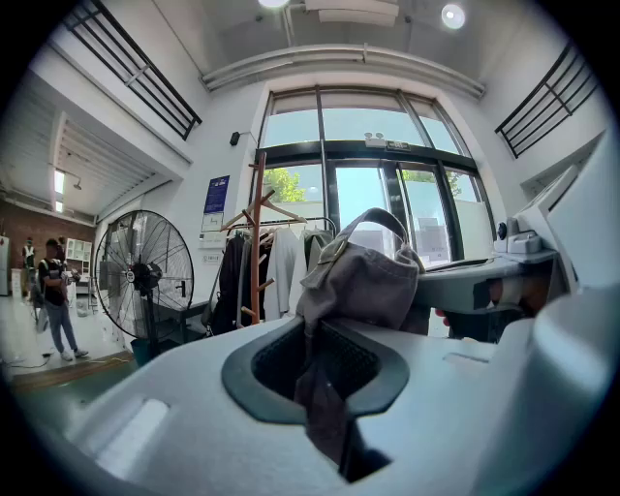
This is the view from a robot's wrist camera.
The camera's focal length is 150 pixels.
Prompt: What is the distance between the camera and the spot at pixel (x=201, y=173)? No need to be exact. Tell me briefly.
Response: That's 1.5 m.

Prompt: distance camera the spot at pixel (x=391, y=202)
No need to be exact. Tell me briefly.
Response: That's 1.5 m.

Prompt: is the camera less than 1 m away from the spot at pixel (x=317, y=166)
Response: Nope

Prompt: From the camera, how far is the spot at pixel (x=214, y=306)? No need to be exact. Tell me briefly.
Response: About 1.1 m from the camera.

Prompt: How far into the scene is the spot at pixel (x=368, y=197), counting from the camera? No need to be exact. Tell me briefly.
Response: Somewhere near 1.6 m.

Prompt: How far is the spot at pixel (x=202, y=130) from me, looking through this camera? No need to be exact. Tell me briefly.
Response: The depth is 1.6 m.

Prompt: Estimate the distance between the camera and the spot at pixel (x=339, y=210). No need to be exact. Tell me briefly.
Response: It's roughly 1.6 m from the lens.

